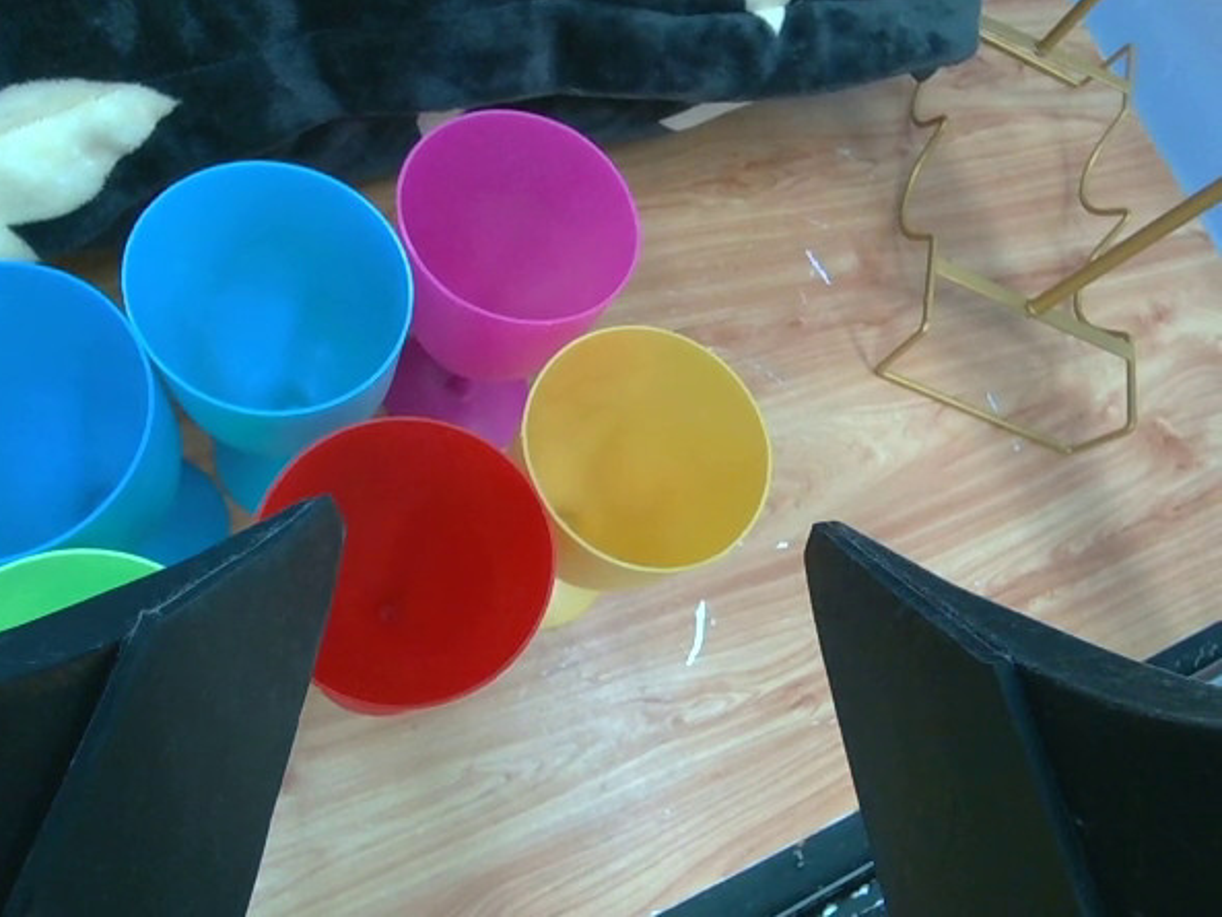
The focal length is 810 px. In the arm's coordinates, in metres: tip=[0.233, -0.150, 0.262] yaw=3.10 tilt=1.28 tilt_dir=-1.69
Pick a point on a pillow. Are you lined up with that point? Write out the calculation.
Pillow: at (89, 66)
Spot straight below the gripper: (474, 628)
Gap right in the image ≈ -0.145 m
Gap up in the image ≈ 0.170 m
Image right, in the arm's axes = (cos(yaw), sin(yaw)) = (cos(3.10), sin(3.10)) = (-0.999, 0.042)
Image up, in the arm's axes = (-sin(yaw), cos(yaw)) = (-0.042, -0.999)
Move = gap right × image right + gap up × image up = -0.145 × (-0.999, 0.042) + 0.170 × (-0.042, -0.999) = (0.138, -0.176) m
Target = tip + move = (0.233, -0.150) + (0.138, -0.176) = (0.371, -0.326) m
Length of the move = √(0.138² + (-0.176)²) = 0.224 m
Lined up (within 0.02 m)? 0.224 ≥ 0.02, so no
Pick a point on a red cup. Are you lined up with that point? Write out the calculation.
Red cup: at (446, 571)
Spot straight below the gripper: (474, 628)
Gap right in the image ≈ -0.007 m
Gap up in the image ≈ 0.025 m
Image right, in the arm's axes = (cos(yaw), sin(yaw)) = (cos(3.10), sin(3.10)) = (-0.999, 0.042)
Image up, in the arm's axes = (-sin(yaw), cos(yaw)) = (-0.042, -0.999)
Move = gap right × image right + gap up × image up = -0.007 × (-0.999, 0.042) + 0.025 × (-0.042, -0.999) = (0.006, -0.025) m
Target = tip + move = (0.233, -0.150) + (0.006, -0.025) = (0.239, -0.175) m
Length of the move = √(0.006² + (-0.025)²) = 0.026 m
Lined up (within 0.02 m)? 0.026 ≥ 0.02, so no
